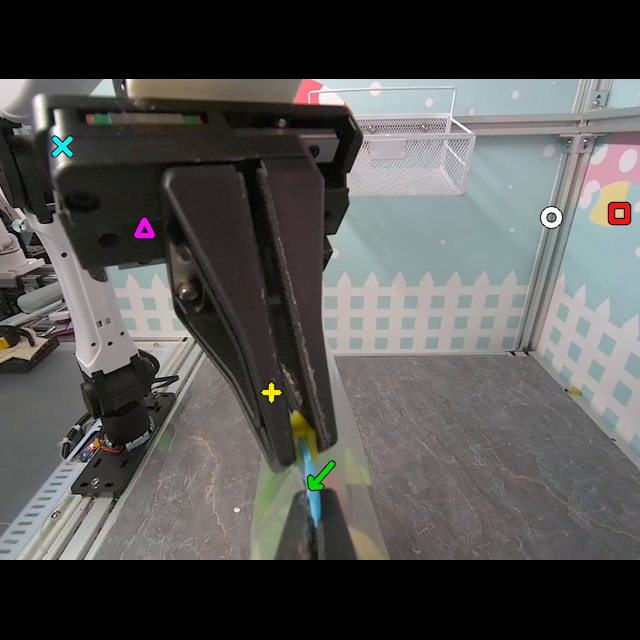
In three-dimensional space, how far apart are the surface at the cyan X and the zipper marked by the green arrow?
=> 10.1cm
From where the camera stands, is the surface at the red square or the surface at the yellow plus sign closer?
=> The surface at the yellow plus sign
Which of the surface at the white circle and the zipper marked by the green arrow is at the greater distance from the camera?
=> The surface at the white circle
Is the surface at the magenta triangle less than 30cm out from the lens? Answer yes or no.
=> Yes
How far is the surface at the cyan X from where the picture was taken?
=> 8.4cm
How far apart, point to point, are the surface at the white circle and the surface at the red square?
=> 12.7cm
